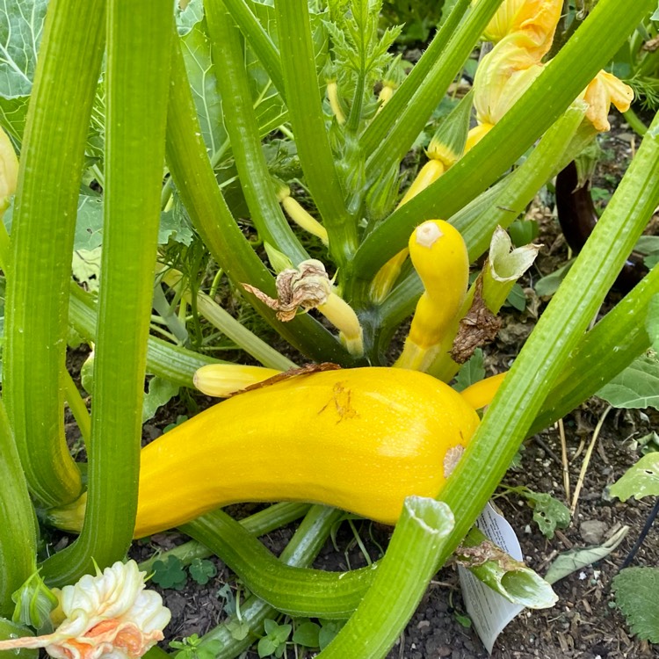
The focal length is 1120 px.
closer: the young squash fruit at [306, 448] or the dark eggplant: The young squash fruit.
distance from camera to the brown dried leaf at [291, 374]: 68.0 centimetres.
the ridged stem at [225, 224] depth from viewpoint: 67.4 centimetres.
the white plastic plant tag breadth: 4.0 centimetres.
